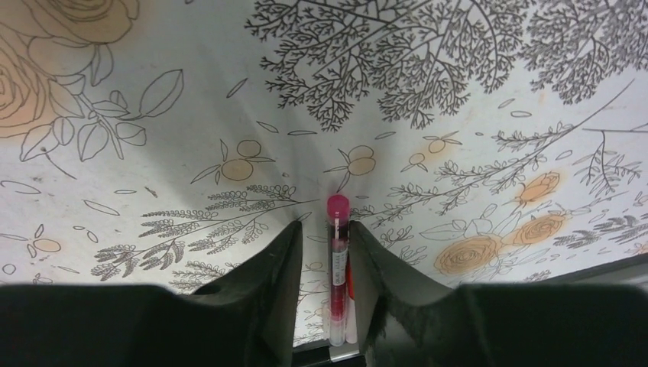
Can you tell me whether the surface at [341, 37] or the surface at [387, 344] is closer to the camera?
In the depth comparison of the surface at [341, 37] and the surface at [387, 344], the closer one is the surface at [387, 344].
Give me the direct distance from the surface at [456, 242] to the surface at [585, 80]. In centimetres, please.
Measured point to point, the surface at [456, 242] and the surface at [585, 80] are 9.6 centimeters apart.
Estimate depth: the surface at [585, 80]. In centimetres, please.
The surface at [585, 80] has a depth from the camera of 11.8 centimeters.
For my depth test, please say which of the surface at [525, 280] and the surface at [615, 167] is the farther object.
For the surface at [525, 280] versus the surface at [615, 167], the deeper object is the surface at [525, 280].
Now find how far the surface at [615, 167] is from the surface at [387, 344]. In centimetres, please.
Measured in 3D, the distance from the surface at [387, 344] to the surface at [615, 167] is 16.5 centimeters.
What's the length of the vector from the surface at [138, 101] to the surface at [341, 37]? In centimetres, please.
The actual distance between the surface at [138, 101] and the surface at [341, 37] is close to 6.4 centimeters.
